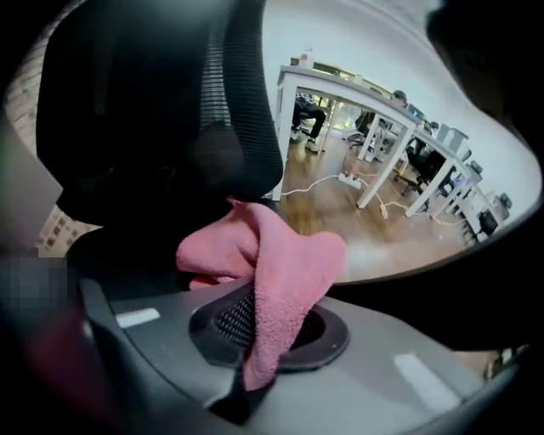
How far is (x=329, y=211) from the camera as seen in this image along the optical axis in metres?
0.892

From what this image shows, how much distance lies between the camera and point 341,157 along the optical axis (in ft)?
5.051

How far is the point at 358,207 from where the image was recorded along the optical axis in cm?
94.8

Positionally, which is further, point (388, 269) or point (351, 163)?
point (351, 163)

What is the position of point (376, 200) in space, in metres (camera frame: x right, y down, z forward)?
(0.986, -0.125, 1.036)

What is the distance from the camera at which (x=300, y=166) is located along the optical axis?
126.4 centimetres

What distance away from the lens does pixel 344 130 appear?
6.953ft

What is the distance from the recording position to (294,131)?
1568mm

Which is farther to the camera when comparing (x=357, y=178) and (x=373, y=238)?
(x=357, y=178)

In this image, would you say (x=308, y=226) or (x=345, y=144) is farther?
(x=345, y=144)

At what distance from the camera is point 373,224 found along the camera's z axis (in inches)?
33.46

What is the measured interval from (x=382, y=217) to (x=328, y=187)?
0.549 m

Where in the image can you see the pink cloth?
[286,262]

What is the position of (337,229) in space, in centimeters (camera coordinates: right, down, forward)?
(41.8, 11.1, 79.9)

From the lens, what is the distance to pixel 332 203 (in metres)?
0.949

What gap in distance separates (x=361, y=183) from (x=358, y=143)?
1320 millimetres

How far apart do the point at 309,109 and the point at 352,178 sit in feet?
3.509

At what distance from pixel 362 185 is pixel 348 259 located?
871 mm
